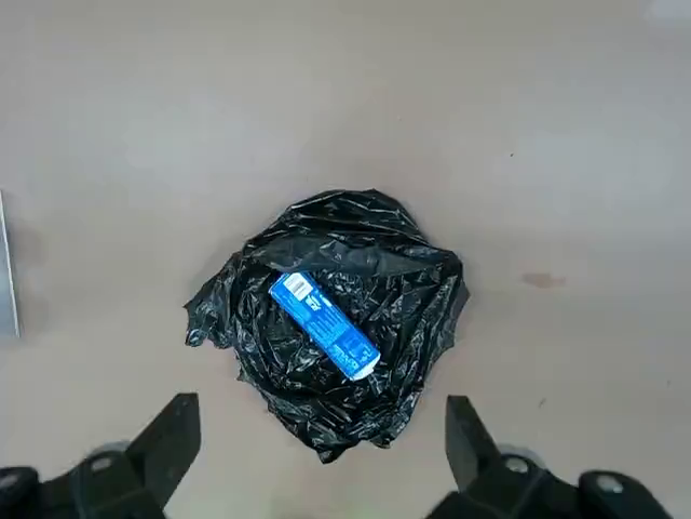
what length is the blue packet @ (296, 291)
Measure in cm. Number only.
18.9
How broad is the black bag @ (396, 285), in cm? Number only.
33.0
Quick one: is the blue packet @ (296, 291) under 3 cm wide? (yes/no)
No
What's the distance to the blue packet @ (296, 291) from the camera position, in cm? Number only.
57.6
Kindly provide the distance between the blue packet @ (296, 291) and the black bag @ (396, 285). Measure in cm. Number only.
15.4
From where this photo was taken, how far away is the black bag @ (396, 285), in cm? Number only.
63.0
